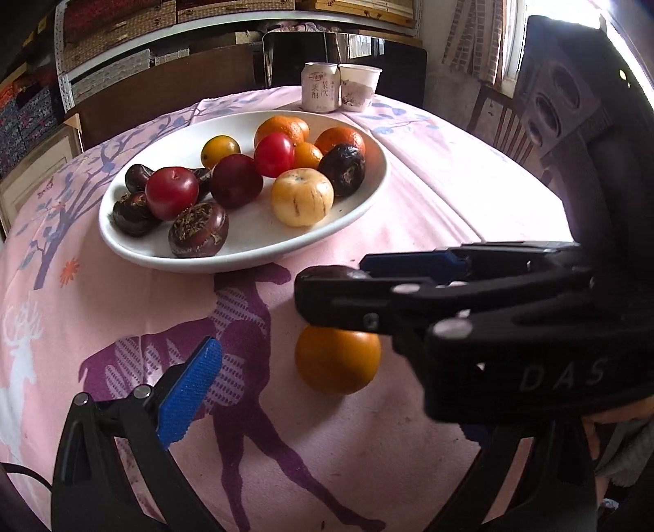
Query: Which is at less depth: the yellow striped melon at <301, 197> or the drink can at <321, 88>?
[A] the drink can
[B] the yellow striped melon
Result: B
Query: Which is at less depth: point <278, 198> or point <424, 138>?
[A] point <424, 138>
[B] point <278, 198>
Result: B
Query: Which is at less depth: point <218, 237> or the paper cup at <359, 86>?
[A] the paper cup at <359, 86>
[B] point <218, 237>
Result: B
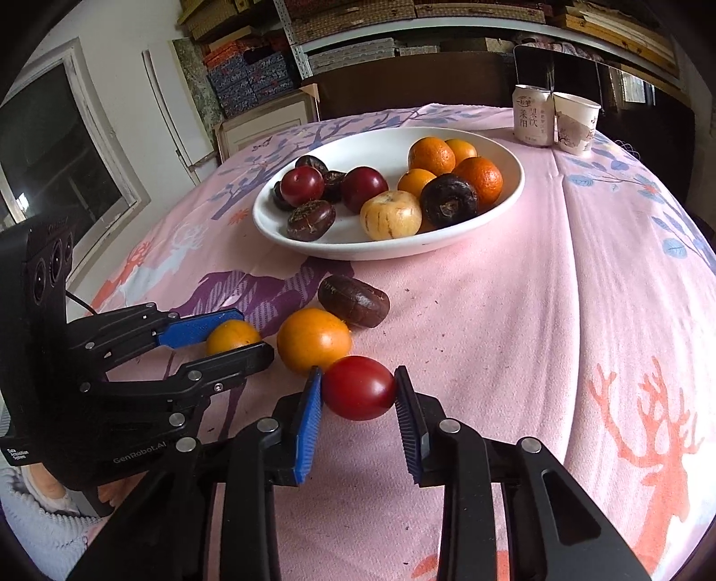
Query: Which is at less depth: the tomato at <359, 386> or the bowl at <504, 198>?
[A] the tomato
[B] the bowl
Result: A
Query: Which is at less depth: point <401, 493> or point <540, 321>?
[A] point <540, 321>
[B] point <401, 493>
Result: B
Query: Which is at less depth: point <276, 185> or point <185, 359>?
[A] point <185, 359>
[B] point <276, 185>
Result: A
